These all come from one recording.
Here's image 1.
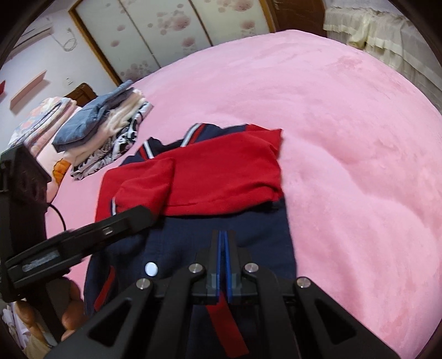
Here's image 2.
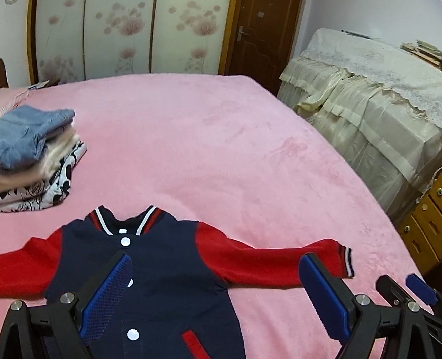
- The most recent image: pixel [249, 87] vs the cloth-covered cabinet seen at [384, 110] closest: the cloth-covered cabinet seen at [384, 110]
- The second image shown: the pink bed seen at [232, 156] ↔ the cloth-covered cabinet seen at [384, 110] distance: 101.9 centimeters
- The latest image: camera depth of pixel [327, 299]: 7.3 centimeters
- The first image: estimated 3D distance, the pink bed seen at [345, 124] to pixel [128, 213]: 30.5 centimeters
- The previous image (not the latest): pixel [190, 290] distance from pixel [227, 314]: 7.5 centimeters
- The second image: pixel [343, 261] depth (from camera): 35.8 centimeters
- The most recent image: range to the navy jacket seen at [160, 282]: 28.7 centimeters
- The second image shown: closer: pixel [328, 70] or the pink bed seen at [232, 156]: the pink bed seen at [232, 156]
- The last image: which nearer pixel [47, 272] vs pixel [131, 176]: pixel [47, 272]
